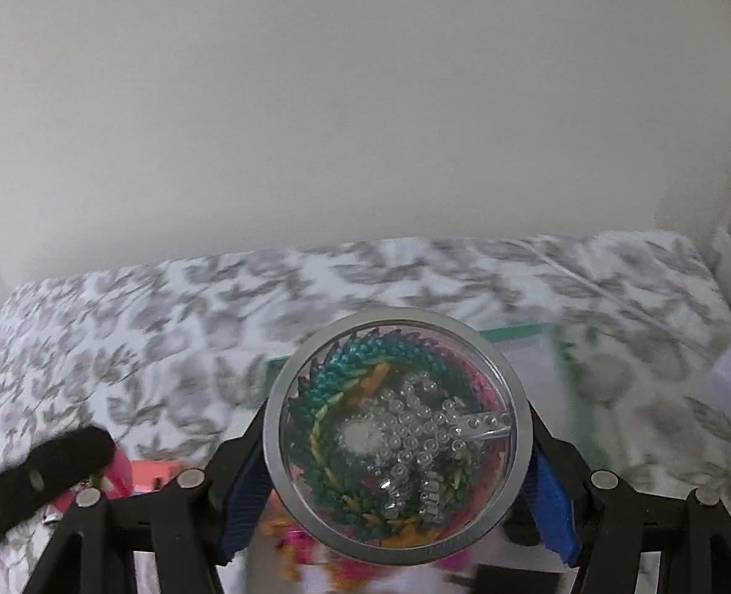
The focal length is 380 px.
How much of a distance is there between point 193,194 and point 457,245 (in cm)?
33.0

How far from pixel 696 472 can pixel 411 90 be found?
0.419m

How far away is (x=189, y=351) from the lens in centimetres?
37.0

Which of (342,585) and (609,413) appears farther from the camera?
(609,413)

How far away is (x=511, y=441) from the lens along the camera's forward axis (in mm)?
86

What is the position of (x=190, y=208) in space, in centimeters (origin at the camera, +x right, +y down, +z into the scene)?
(-23.2, -11.6, 45.5)

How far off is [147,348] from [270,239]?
8.02 inches

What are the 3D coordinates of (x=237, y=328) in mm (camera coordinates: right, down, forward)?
(-133, 32, 381)

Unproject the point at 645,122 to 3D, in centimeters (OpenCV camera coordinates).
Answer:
(29.1, -18.7, 29.1)

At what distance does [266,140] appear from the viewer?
0.383 m

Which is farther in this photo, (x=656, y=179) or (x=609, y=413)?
(x=656, y=179)

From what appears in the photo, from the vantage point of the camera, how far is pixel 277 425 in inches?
3.74

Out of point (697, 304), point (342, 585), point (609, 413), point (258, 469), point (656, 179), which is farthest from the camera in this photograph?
point (656, 179)

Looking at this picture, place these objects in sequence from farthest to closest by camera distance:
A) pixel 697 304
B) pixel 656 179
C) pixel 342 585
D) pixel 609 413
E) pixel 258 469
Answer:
1. pixel 656 179
2. pixel 697 304
3. pixel 609 413
4. pixel 342 585
5. pixel 258 469

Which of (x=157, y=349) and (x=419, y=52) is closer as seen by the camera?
(x=419, y=52)

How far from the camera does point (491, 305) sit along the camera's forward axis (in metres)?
0.338

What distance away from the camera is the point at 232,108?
361mm

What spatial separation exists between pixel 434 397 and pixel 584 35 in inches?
14.31

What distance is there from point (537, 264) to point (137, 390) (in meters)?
0.441

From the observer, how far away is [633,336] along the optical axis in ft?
0.916

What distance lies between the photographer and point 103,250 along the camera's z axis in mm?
530

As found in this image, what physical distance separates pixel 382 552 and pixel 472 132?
36.8 cm

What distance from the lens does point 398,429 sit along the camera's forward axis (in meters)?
0.093
